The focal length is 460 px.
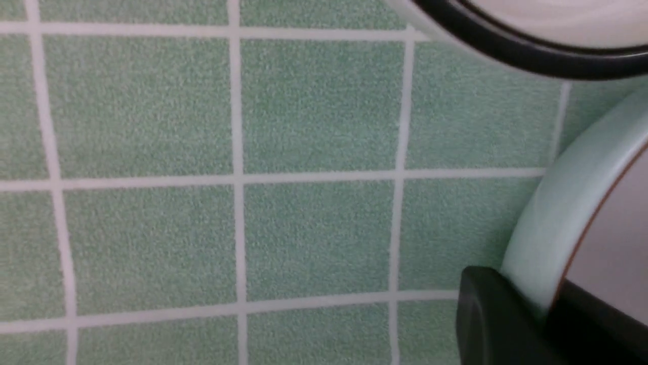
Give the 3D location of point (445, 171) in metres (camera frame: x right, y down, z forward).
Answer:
(0.037, -0.005, 0.141)

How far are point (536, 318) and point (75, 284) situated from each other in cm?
12.1

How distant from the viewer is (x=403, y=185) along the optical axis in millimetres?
140

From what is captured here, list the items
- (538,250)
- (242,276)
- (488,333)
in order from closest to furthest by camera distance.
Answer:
(488,333)
(538,250)
(242,276)

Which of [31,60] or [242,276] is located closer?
[31,60]

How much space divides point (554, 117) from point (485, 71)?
0.03 metres

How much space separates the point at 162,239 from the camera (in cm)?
13.2

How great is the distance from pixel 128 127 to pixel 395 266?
0.09 metres

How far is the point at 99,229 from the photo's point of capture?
129 mm

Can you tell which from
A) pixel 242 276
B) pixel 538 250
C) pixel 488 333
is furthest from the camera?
pixel 242 276

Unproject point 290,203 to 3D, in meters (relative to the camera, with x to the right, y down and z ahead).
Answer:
(-0.010, 0.004, 0.136)

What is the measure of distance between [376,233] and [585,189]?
58 mm

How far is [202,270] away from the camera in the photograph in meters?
0.14

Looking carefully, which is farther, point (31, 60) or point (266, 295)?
point (266, 295)

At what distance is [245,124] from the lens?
12.7 centimetres

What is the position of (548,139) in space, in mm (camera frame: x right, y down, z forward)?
(70, -15, 144)

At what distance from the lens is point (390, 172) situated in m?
0.14

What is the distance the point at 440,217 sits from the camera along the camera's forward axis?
0.14 metres

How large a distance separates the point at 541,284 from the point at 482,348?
2.1 cm

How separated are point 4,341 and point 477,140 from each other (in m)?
0.15

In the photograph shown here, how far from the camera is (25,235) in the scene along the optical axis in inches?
4.96

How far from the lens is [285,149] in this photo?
131mm
